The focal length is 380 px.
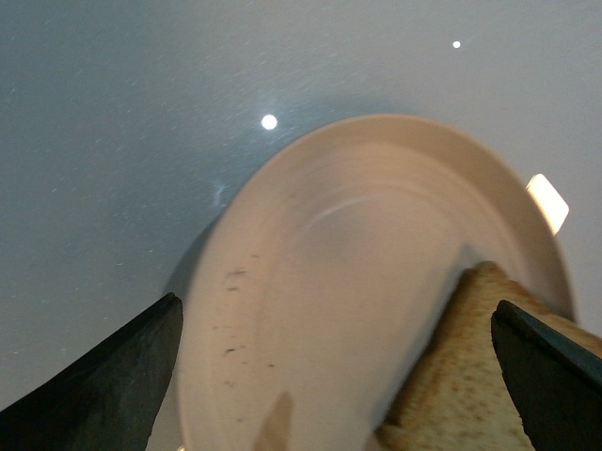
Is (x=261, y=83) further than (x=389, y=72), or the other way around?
(x=389, y=72)

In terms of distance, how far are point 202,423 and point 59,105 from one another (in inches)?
5.92

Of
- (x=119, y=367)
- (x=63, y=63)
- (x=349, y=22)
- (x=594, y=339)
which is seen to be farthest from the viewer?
(x=349, y=22)

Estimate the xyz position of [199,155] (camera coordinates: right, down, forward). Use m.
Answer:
(-0.049, -0.037, 0.184)

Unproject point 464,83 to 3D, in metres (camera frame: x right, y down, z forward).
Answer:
(0.114, -0.102, 0.259)

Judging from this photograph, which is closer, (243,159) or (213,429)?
(213,429)

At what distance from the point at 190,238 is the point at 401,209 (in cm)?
11.3

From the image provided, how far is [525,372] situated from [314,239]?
4.42 inches

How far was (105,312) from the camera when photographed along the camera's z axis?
0.533 ft

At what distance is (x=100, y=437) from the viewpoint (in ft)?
0.222

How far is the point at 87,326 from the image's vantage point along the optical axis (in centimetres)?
16.0

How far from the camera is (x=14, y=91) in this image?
0.162 metres

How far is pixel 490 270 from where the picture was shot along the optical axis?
0.683ft

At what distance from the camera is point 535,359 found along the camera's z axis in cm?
8.3

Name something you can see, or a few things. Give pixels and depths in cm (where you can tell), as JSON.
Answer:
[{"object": "plate", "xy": [320, 283], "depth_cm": 18.3}, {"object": "bread", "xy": [470, 377]}]

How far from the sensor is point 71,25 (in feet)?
0.569

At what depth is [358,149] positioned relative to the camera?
19.0 centimetres

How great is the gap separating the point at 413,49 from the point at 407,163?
3.73 inches
